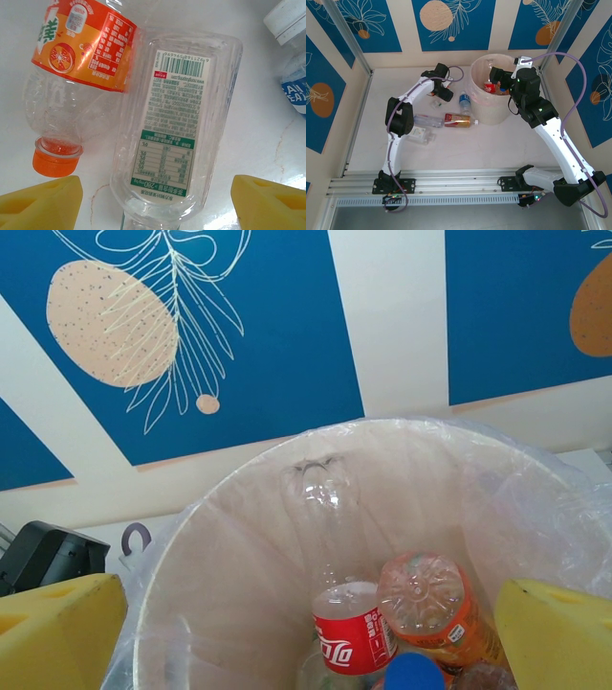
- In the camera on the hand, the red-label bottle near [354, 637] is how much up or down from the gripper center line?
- That's 17.1 centimeters down, gripper frame.
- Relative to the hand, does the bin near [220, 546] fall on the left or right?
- Left.
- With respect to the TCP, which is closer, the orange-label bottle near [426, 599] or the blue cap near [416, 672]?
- That would be the blue cap.
